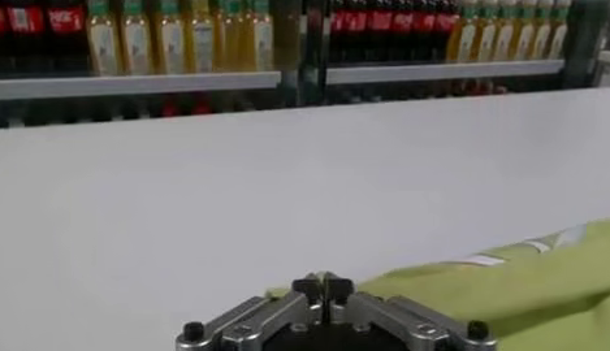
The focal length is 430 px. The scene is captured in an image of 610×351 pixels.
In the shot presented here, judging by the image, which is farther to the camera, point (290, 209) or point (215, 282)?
point (290, 209)

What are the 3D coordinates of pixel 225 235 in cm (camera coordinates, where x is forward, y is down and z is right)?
(31.9, 4.5, -6.0)

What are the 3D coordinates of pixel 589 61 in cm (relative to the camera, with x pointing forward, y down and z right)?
(137.4, -36.0, 90.2)

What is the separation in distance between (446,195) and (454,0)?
1010 mm

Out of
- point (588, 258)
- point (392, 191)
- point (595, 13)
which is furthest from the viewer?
point (595, 13)

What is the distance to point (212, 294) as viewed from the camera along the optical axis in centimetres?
26.3

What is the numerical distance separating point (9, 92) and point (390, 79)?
92.9 cm

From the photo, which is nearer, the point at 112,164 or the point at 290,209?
the point at 290,209

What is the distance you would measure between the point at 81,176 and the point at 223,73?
27.12 inches

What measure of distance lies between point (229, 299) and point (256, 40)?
0.892 metres

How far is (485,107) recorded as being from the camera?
0.661m

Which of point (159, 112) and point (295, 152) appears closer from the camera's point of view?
point (295, 152)

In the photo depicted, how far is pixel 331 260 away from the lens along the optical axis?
301 mm

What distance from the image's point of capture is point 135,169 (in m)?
0.402

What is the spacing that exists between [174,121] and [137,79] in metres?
0.512

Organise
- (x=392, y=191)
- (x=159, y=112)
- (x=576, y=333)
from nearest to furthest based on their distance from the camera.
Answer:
1. (x=576, y=333)
2. (x=392, y=191)
3. (x=159, y=112)

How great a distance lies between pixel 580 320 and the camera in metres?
0.263

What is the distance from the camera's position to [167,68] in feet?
3.268

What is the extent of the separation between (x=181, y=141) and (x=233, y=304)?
259 mm

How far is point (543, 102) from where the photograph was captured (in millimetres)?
714

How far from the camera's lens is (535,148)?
0.523 metres

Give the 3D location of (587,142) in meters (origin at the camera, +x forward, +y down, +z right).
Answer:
(0.554, -0.042, 0.361)

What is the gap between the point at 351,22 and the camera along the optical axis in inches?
44.37
